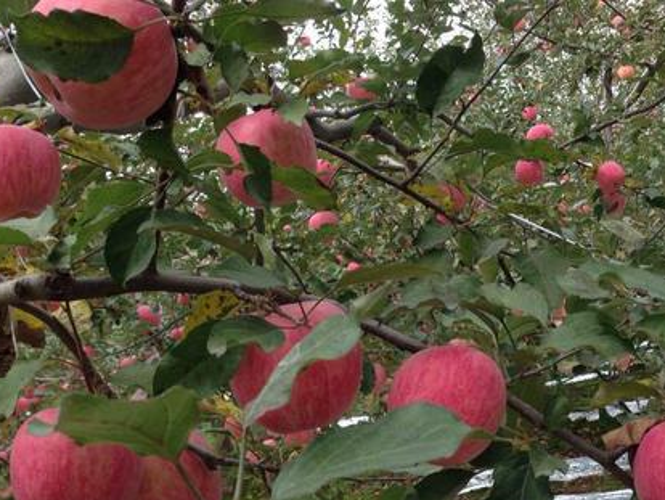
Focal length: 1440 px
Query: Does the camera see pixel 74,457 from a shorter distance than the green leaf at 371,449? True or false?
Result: False.
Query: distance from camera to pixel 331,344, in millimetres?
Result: It's 684 millimetres away.
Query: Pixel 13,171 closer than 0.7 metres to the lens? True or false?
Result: False.
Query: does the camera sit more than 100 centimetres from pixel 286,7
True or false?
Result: False.
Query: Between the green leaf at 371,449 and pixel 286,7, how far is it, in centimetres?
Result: Approximately 30.5 centimetres.
